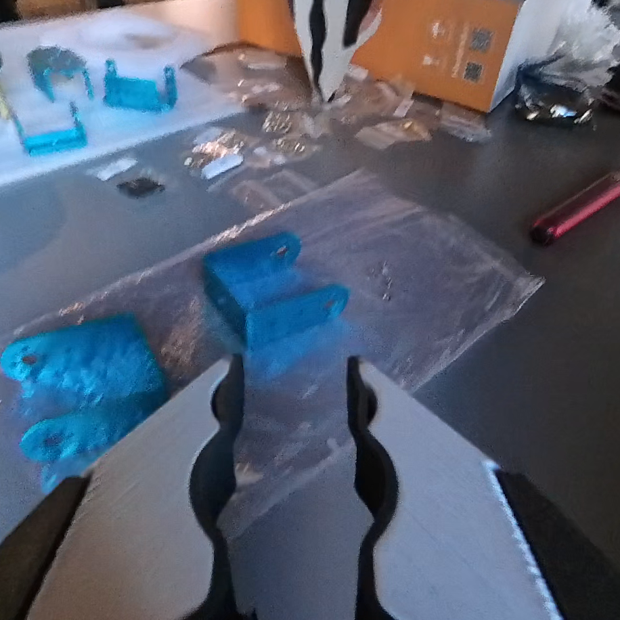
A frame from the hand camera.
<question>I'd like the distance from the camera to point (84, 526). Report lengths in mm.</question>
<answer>Looks like 77 mm.</answer>
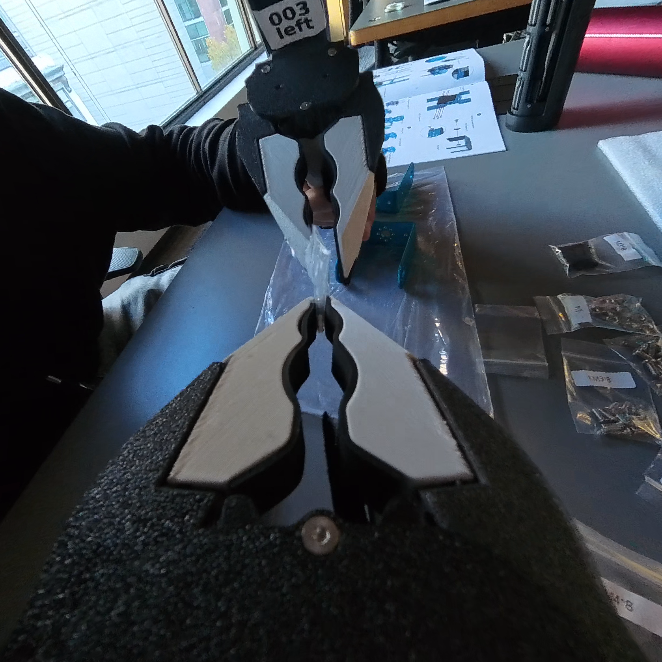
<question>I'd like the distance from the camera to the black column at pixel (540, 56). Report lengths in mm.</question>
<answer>Looks like 328 mm.</answer>
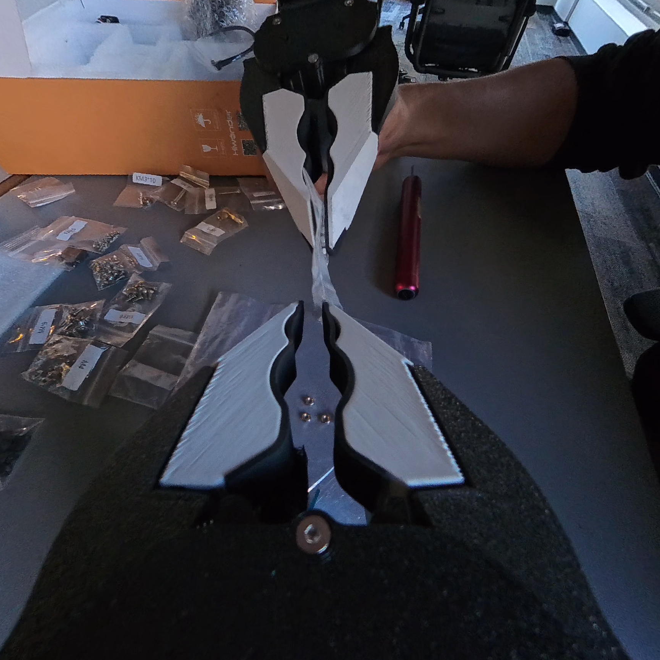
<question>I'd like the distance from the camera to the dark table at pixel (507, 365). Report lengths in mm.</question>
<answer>Looks like 233 mm.</answer>
